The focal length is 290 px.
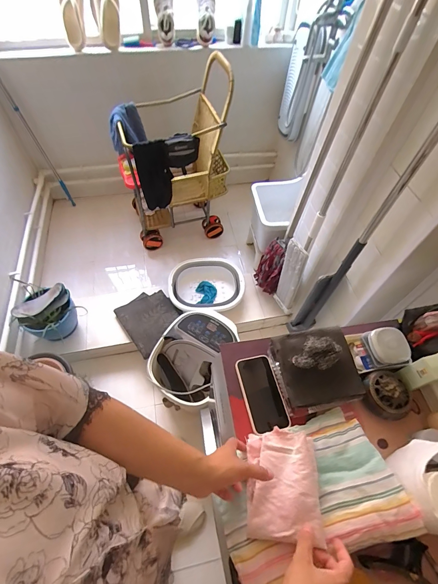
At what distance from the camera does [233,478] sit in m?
0.406

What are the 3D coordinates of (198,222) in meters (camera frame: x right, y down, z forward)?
(-0.119, -0.405, 1.714)

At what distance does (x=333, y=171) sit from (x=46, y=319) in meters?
1.248

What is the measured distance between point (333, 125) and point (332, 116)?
0.86 inches

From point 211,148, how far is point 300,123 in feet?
1.590

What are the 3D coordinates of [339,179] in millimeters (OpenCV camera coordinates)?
(366, -342, 885)

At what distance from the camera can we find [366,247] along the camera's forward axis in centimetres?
90.6

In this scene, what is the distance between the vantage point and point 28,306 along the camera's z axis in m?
1.223

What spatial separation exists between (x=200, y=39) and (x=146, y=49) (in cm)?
25.1

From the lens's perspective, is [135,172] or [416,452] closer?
[416,452]

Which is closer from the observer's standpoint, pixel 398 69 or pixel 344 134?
pixel 398 69

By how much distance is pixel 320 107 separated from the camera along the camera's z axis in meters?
1.308

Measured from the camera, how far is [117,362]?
1.440m

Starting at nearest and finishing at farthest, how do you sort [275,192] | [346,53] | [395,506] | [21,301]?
[395,506]
[346,53]
[21,301]
[275,192]

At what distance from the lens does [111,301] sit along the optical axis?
1489 mm

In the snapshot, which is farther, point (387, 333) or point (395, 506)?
point (387, 333)

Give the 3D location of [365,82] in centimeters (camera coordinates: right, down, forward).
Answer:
(37.3, -53.3, 74.4)

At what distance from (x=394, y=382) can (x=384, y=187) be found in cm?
59.2

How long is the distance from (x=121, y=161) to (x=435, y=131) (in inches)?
45.02

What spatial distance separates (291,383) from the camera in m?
0.543

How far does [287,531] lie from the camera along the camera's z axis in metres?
0.411

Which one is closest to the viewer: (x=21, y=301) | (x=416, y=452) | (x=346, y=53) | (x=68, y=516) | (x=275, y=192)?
(x=68, y=516)

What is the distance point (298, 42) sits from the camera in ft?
3.985
